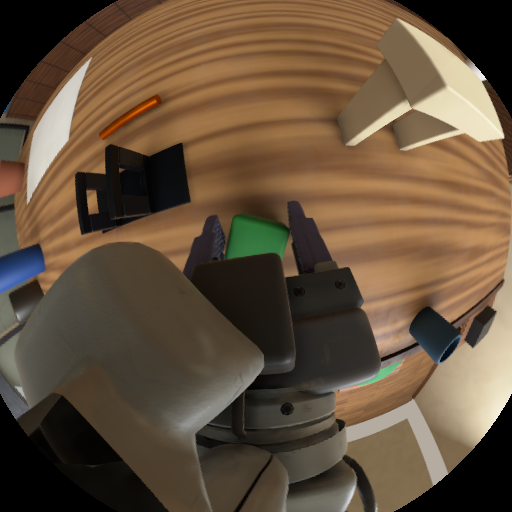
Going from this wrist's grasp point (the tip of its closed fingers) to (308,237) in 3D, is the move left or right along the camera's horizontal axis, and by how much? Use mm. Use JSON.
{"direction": "right", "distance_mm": 34}

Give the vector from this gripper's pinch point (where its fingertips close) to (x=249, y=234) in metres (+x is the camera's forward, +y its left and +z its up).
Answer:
(-0.013, 0.004, -0.014)

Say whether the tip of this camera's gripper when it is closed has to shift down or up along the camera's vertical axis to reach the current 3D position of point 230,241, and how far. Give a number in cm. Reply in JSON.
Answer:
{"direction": "down", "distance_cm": 2.0}

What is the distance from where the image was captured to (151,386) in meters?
0.014

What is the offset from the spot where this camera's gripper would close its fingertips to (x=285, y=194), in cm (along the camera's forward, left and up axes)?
(2.7, -3.4, 3.5)

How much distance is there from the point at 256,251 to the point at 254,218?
0.027 m

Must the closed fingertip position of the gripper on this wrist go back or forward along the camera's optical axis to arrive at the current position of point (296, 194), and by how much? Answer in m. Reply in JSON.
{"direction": "forward", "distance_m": 0.026}

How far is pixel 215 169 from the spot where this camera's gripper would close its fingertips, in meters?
0.084

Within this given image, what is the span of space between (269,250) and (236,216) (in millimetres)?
39

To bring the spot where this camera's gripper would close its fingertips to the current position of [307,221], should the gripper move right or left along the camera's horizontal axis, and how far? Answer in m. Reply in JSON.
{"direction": "right", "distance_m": 0.037}

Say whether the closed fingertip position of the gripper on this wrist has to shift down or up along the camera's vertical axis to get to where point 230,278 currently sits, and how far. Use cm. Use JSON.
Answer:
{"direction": "down", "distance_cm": 3.9}

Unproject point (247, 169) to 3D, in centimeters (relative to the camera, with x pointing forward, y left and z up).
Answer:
(17.7, 0.9, 9.5)

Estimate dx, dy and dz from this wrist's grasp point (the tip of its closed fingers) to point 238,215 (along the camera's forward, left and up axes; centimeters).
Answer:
(-1.4, 1.3, 0.1)

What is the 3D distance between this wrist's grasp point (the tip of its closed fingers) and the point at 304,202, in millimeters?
67

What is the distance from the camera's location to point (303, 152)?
16.7 centimetres

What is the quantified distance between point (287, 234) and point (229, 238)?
48mm

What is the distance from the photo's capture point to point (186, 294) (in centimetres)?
3.0

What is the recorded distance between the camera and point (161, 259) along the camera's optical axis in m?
0.034

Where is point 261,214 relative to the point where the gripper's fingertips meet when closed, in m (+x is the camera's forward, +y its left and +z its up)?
(0.035, -0.008, 0.014)

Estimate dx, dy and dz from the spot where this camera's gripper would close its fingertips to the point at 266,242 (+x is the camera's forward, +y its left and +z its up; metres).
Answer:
(-0.012, -0.010, -0.021)
